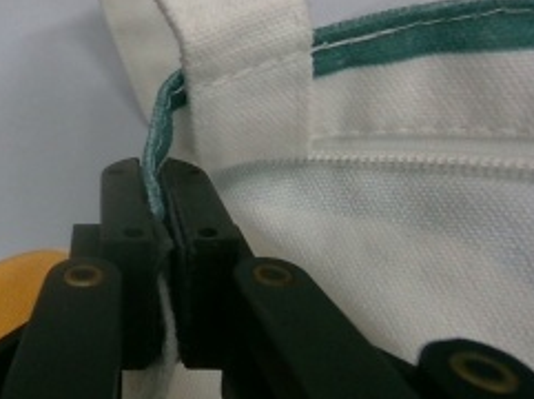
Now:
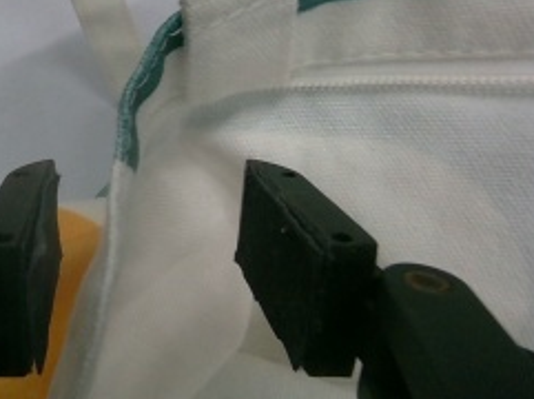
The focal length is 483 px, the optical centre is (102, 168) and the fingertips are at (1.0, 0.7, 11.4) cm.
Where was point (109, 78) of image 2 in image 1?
[142, 95]
